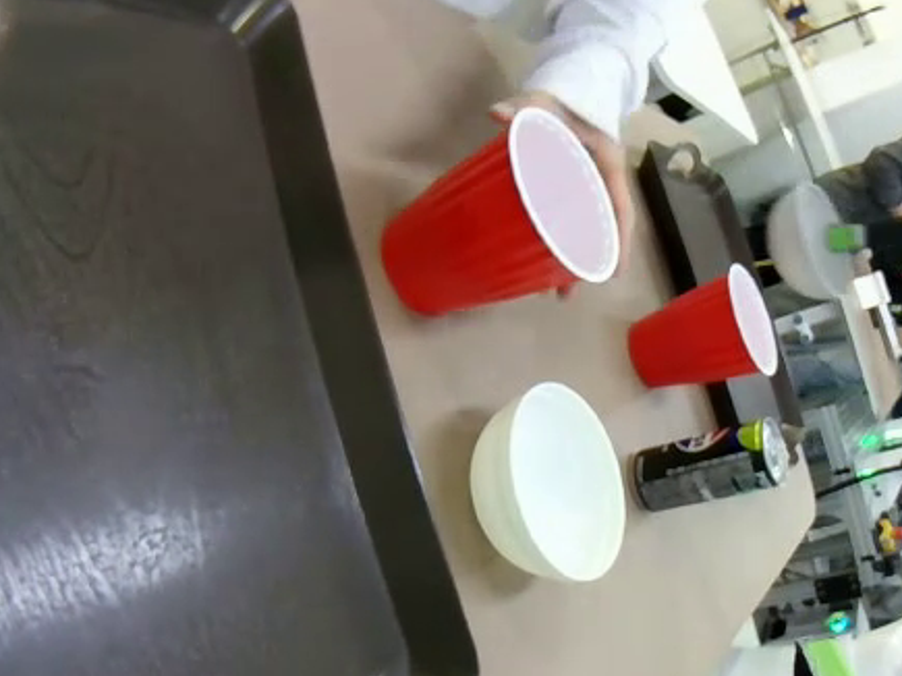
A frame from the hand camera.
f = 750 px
the red cup at pixel column 515, row 222_width	8 centimetres.
the tray at pixel column 171, row 531 depth value	26 centimetres.
object length the red cup at pixel column 515, row 222	12 centimetres.
point-to-point distance the red cup at pixel column 515, row 222–the tray at pixel column 171, row 531	21 centimetres.
sensor-to-bowl at pixel column 548, row 482 distance	43 centimetres.
